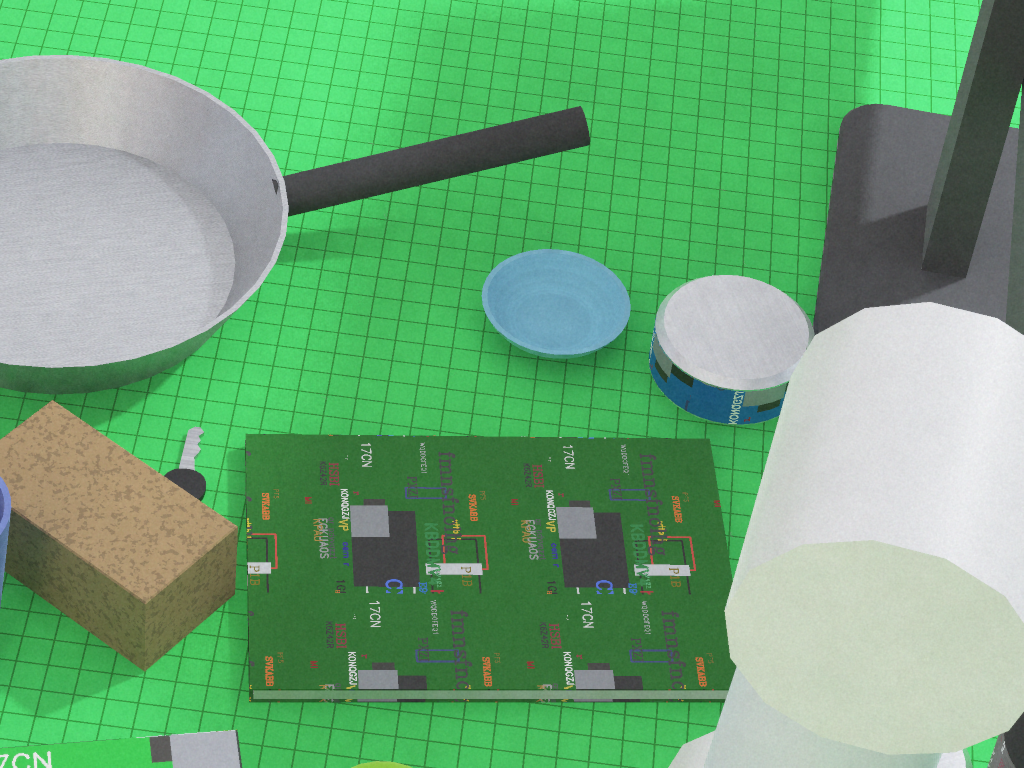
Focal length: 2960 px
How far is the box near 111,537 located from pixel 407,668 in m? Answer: 0.15
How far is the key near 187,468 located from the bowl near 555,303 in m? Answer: 0.23
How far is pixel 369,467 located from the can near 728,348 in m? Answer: 0.20
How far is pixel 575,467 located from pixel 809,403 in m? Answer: 0.56
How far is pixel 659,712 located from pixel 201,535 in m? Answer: 0.23
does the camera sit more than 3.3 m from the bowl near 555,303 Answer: No.
